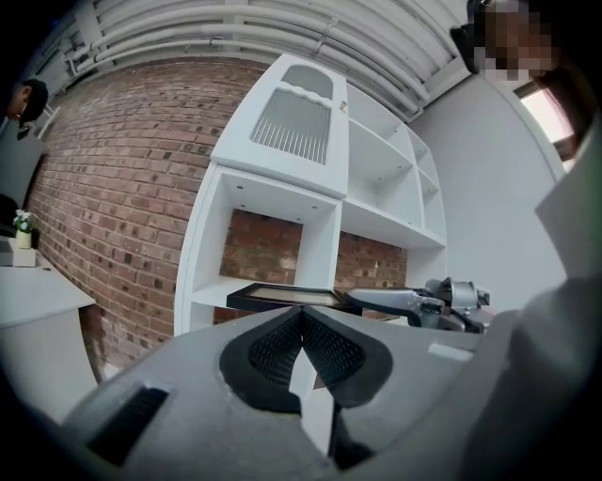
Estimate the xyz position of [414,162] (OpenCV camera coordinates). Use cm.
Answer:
(51.9, -35.1, 50.5)

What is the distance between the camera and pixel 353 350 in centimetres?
5.6

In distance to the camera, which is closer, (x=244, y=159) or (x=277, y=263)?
(x=244, y=159)

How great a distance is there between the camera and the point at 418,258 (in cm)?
67.7

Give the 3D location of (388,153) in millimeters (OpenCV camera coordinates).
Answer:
(361, -350, 481)

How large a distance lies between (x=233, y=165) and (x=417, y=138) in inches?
39.40

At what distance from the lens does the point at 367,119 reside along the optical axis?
0.596 m

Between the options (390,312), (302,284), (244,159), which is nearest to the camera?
(390,312)

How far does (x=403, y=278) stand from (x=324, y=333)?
101.6 centimetres

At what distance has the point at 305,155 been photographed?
29.0 cm

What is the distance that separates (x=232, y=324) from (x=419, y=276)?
923mm

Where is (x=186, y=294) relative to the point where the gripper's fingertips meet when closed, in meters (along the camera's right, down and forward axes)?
(-0.204, 0.044, 0.085)

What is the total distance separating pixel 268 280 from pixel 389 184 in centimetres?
72.7

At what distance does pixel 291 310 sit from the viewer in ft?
0.321

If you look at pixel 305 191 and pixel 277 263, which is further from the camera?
pixel 277 263

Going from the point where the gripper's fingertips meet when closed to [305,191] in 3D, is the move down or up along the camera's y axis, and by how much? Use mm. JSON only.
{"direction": "up", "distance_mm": 153}

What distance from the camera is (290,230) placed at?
0.586 meters

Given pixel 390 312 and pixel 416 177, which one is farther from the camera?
pixel 416 177

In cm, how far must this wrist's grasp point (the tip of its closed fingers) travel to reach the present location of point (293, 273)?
47.4

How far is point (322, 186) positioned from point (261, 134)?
0.178 metres

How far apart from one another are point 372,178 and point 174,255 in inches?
37.40

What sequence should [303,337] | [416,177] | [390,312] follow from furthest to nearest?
1. [416,177]
2. [390,312]
3. [303,337]

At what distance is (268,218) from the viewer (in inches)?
22.07

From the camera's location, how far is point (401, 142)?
0.566 m

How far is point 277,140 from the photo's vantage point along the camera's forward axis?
275 mm

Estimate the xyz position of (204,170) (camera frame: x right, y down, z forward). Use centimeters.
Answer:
(-40.7, -28.5, 49.6)

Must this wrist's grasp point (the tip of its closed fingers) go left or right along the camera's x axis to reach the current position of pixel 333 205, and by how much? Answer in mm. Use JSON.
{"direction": "right", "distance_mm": 65}
